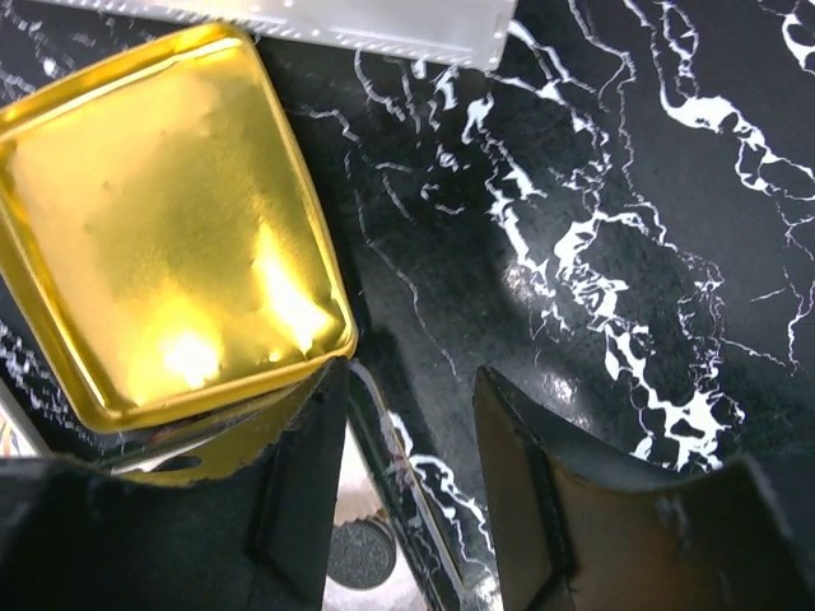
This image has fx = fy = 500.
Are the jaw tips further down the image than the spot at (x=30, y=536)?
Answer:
no
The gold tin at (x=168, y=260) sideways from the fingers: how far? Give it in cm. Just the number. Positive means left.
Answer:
13.0
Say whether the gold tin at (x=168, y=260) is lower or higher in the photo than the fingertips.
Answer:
higher
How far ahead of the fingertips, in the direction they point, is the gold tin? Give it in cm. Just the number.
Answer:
11.3
